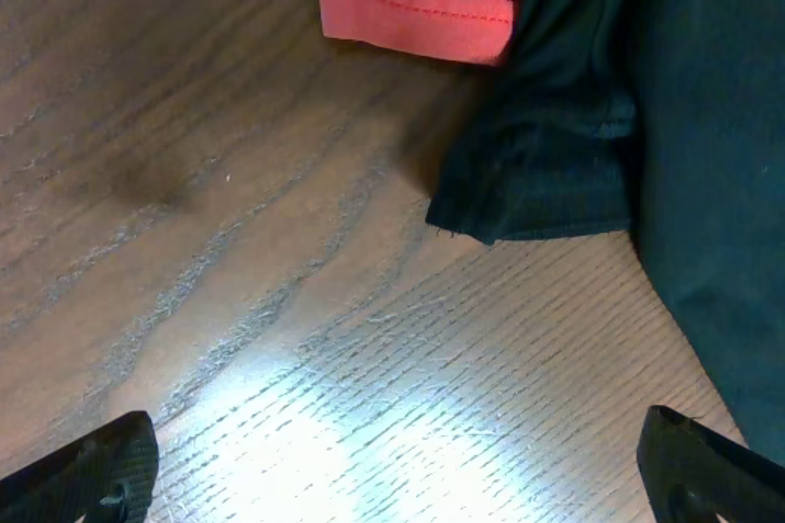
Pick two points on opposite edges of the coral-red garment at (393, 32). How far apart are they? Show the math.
True span ≈ 5.4 cm
Edge pixels: (324, 32), (510, 32)
Apparent span = 510 − 324 = 186 px
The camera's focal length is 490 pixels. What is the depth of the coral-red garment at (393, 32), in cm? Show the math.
Distance = focal length × true span / apparent span = 490 × 5.4 / 186 = 14.2 cm
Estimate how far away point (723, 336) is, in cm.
19.0
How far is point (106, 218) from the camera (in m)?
0.147
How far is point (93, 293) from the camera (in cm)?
15.0
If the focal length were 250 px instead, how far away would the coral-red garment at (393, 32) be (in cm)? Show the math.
Distance = focal length × true span / apparent span = 250 × 5.4 / 186 = 7.3 cm
